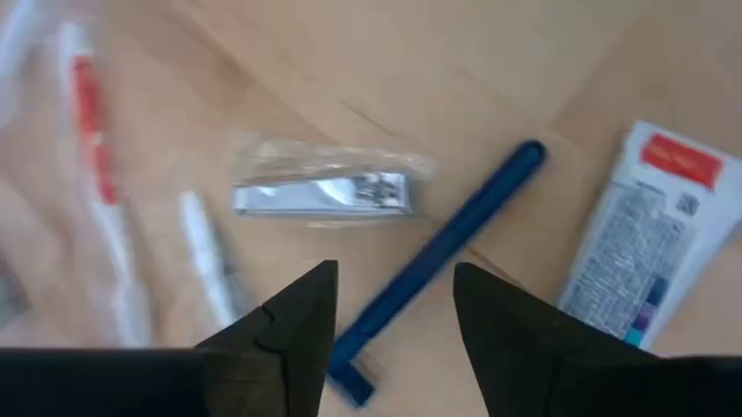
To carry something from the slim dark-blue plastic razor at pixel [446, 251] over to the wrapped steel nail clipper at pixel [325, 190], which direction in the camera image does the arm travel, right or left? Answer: Left.
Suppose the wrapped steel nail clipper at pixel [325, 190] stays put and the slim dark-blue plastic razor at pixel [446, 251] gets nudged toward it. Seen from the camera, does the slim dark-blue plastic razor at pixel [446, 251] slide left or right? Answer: Left.
